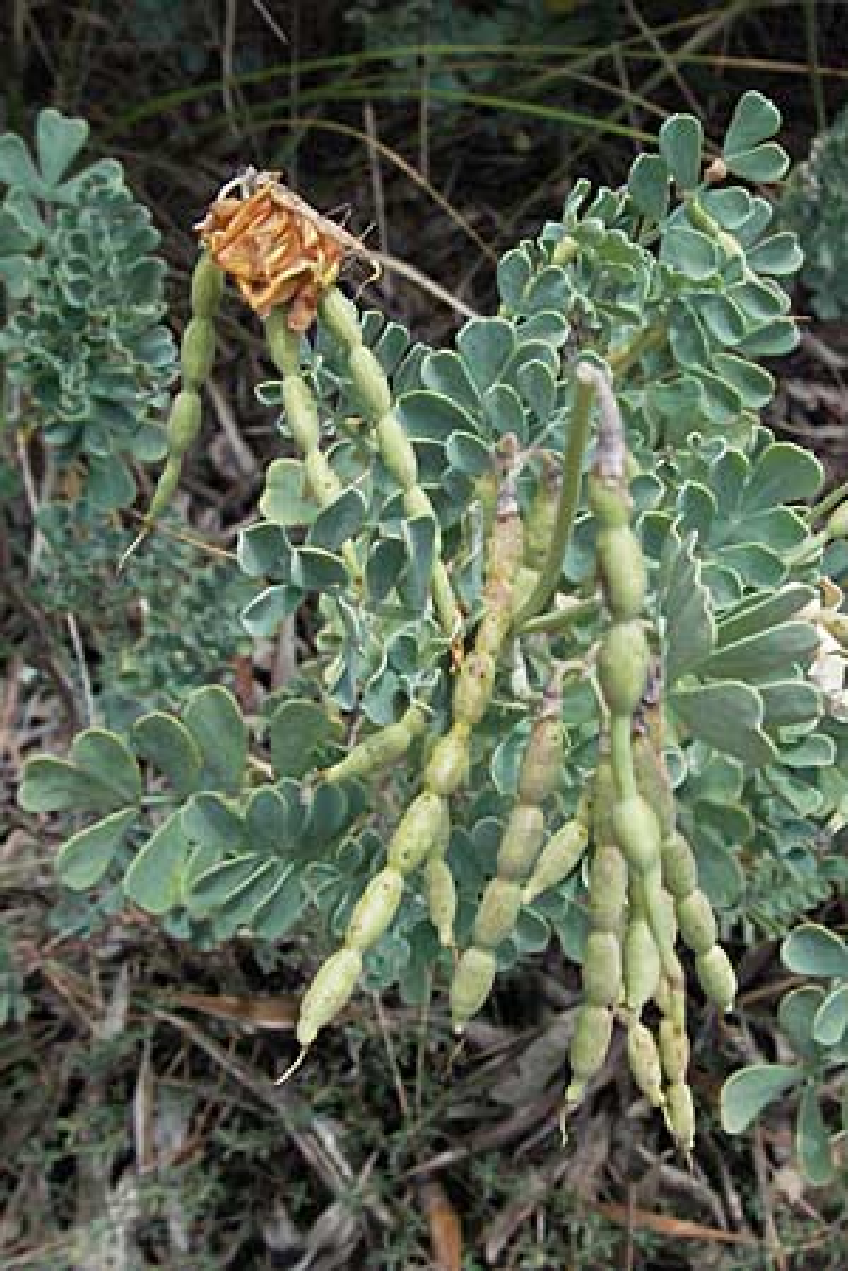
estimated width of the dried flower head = 14 mm
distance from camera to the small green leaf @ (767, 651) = 267 mm
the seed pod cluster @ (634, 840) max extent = 68 mm
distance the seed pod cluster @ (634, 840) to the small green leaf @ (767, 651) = 32 mm
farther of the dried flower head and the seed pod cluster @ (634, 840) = the dried flower head
